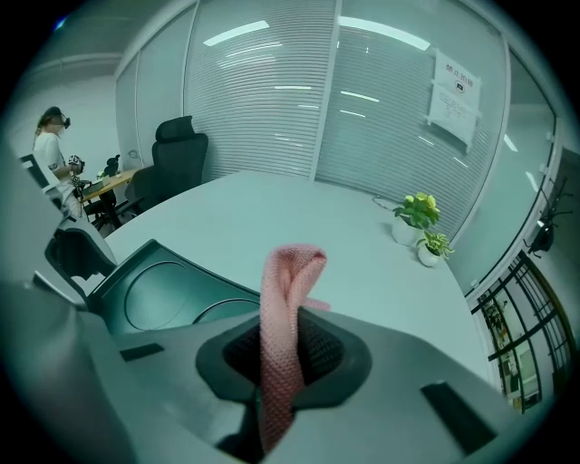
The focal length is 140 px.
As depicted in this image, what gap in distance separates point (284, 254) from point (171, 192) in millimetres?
1185

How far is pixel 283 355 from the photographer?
0.213ft

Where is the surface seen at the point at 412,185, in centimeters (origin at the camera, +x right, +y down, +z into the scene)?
(67.2, -27.4, 57.5)

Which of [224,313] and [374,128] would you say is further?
[374,128]

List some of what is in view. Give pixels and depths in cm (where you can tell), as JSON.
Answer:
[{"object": "office chair", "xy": [177, 149], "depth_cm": 70.0}, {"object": "person", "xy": [50, 146]}, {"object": "pink knitted cloth", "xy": [288, 300], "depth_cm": 9.0}]

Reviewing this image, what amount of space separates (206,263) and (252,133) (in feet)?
2.65

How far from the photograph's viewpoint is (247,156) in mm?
773

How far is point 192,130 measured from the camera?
2.168ft

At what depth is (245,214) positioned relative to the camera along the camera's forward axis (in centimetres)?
35.8

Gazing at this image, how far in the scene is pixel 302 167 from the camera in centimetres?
72.7

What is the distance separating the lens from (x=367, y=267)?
24.9 cm

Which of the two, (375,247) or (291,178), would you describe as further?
(291,178)

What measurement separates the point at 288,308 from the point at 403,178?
2.824 feet

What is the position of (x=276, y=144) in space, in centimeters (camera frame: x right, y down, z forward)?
(-7.4, -51.7, 69.2)

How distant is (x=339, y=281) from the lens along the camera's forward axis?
0.716ft

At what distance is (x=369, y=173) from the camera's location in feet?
2.08

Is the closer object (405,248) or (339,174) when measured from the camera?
(405,248)

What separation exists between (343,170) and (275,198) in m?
0.46
